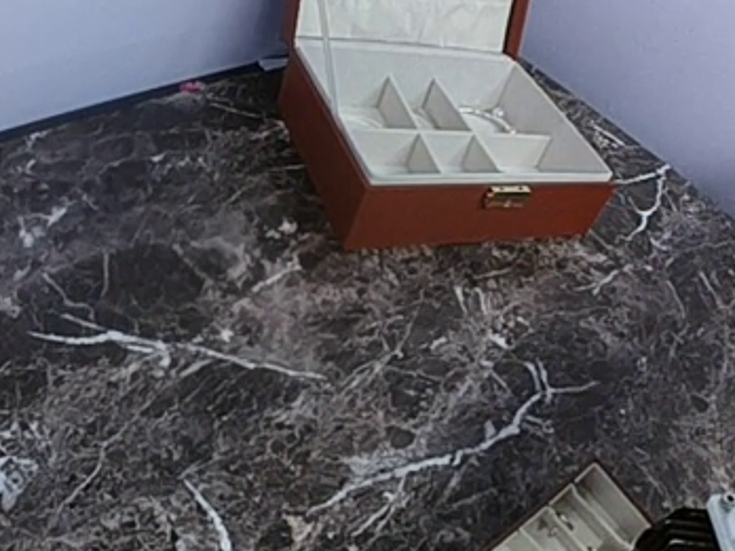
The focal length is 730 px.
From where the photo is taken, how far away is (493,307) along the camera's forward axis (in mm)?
506

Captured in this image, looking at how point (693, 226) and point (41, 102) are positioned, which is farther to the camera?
point (693, 226)

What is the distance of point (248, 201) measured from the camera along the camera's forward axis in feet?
1.659

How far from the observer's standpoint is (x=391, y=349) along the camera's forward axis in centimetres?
45.1

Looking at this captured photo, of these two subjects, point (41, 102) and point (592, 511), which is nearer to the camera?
point (592, 511)

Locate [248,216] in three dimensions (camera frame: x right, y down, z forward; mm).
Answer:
(-82, -41, 495)

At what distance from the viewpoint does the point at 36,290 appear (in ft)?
1.299

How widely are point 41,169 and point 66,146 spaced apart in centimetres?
3.1

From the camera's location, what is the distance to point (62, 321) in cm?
38.8

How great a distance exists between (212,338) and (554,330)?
0.242m

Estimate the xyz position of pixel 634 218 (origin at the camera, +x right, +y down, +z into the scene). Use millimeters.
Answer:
(250, -50, 647)

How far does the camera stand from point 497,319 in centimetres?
49.7

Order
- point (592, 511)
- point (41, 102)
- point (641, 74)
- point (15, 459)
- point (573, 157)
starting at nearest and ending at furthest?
point (15, 459) → point (592, 511) → point (41, 102) → point (573, 157) → point (641, 74)

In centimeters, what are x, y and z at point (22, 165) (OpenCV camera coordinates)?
(-23.9, -7.5, 46.1)

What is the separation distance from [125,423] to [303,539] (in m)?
0.110

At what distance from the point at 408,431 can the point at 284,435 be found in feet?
0.242

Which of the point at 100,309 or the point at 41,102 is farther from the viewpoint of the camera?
the point at 41,102

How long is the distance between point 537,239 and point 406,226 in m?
0.132

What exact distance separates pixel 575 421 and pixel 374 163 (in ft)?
0.815

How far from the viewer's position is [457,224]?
1.717ft

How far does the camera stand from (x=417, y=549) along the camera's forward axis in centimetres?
36.1

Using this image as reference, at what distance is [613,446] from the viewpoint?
449mm

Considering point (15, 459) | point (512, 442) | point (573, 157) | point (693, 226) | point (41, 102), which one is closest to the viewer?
point (15, 459)
